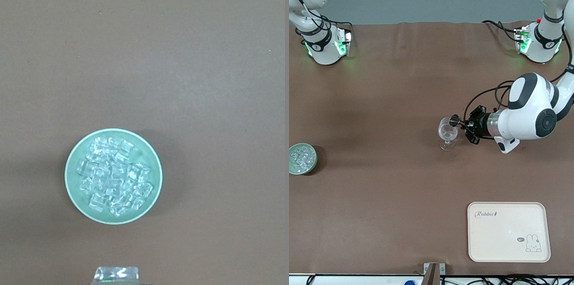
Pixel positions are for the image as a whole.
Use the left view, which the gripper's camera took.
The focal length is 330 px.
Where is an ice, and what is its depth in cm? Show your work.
Position in the image: (112, 176)
Edge pixels: (93, 209), (135, 145)
Apparent span = sqrt((135 - 93)^2 + (209 - 145)^2) = 77 px
Real span: about 11.1 cm
Distance = focal length * real span / apparent span = 330 * 11.1 / 77 = 47.6 cm
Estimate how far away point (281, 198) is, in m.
0.51
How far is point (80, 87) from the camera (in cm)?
48.0
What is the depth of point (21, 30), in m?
0.46
